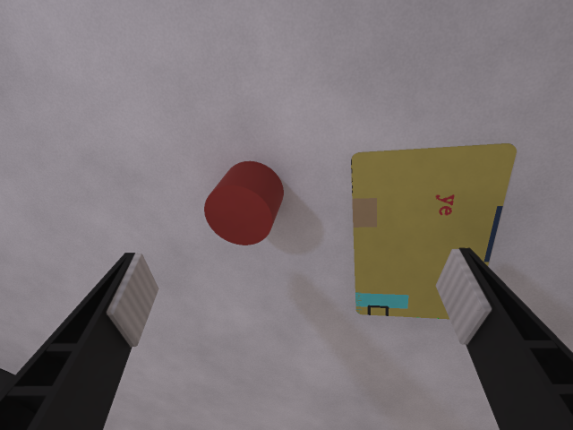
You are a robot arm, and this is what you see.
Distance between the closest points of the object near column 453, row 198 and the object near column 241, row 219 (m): 0.027 meters
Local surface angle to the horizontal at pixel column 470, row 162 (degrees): 0°
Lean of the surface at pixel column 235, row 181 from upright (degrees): 1°
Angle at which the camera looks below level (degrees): 56°
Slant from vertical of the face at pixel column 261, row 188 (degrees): 0°
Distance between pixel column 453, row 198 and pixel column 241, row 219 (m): 0.079 meters
